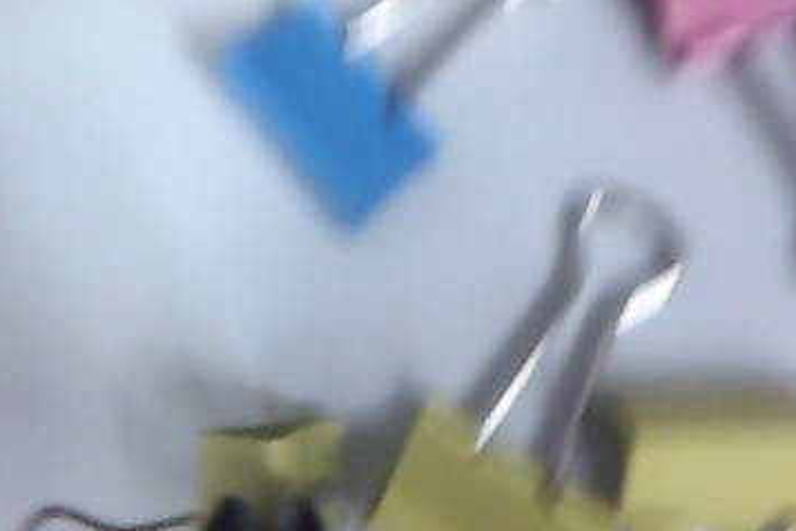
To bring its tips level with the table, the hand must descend three centimetres.
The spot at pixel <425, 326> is zero centimetres above the table.
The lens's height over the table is thirteen centimetres.
